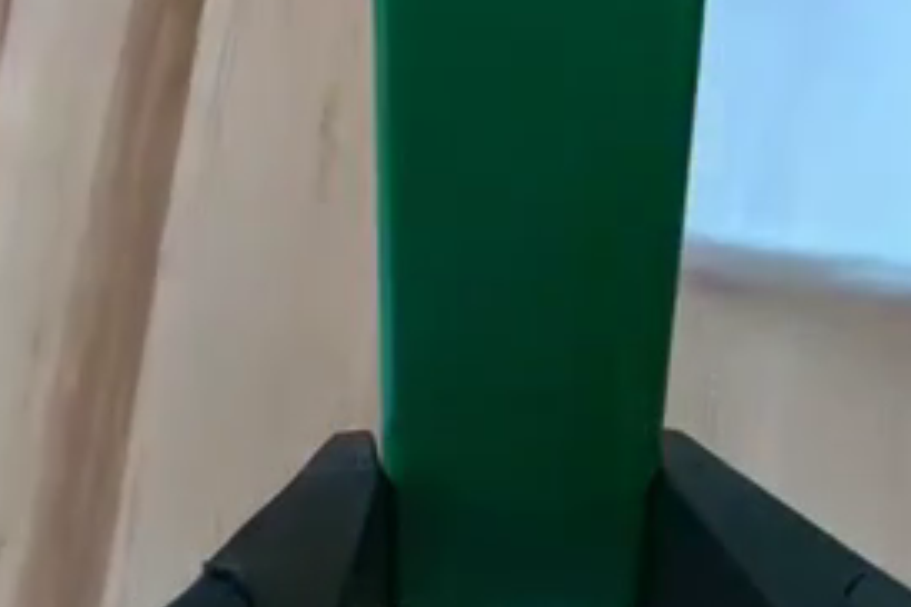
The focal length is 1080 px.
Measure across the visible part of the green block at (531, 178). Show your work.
True span ≈ 2.4 cm
Endpoints: (382, 178), (685, 178)
Apparent span = 685 - 382 = 303 px
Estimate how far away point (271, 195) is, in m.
0.232
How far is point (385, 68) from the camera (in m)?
0.084
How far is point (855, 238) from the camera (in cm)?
21.7
